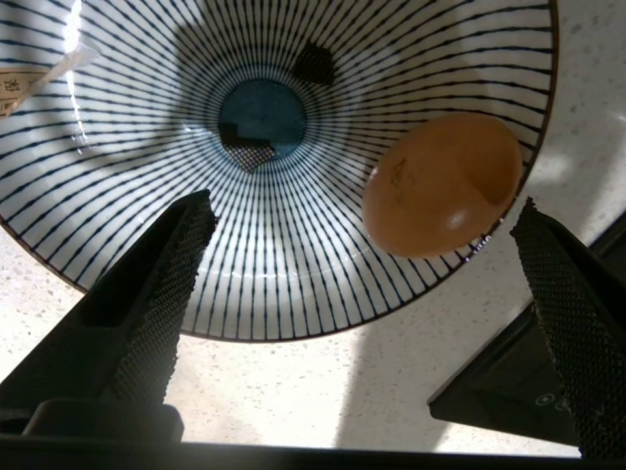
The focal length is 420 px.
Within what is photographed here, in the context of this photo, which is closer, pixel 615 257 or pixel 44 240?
pixel 44 240

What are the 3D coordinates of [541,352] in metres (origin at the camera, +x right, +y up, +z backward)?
(0.137, -0.071, -0.246)

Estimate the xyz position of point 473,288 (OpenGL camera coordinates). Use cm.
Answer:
(8.6, -2.8, -22.1)

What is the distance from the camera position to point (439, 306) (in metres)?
0.227

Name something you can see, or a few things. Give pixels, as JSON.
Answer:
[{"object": "pinkish-brown egg", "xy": [441, 183]}]

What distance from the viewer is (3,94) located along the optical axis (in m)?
0.131

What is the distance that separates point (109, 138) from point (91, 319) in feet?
0.309

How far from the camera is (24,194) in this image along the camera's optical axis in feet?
0.482

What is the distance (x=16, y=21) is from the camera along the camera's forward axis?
12.4cm

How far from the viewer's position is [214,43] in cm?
13.9

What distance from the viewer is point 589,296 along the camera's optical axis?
0.089 metres

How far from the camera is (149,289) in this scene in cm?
8.9

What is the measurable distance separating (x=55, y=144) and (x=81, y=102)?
1.8cm

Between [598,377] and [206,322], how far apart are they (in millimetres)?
145

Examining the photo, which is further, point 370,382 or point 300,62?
point 370,382

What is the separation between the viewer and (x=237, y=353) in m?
0.236

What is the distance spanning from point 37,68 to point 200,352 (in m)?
0.156

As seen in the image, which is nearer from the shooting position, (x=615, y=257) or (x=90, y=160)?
(x=90, y=160)
